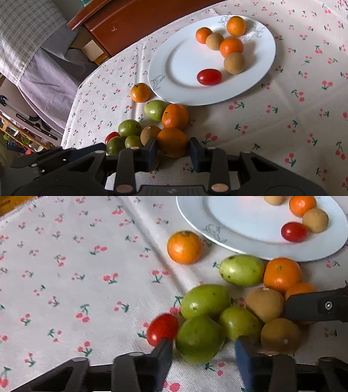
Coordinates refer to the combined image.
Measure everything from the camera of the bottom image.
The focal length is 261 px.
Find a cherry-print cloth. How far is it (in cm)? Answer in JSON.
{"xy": [49, 266], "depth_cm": 22.5}
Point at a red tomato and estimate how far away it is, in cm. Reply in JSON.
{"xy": [163, 328], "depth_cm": 17.1}
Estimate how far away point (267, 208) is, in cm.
29.5
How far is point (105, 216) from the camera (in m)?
0.279
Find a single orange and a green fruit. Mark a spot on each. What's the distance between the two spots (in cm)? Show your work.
Single orange: pixel (185, 247), depth ~ 22.0 cm
Green fruit: pixel (199, 339), depth ~ 15.6 cm
Difference in the image plane ~ 6.5 cm
Depth difference = 22.0 - 15.6 = 6.4 cm
Distance = sqrt(difference in the image plane**2 + depth difference**2) = sqrt(6.5**2 + 6.4**2) = 9.1 cm
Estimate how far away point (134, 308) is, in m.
0.197
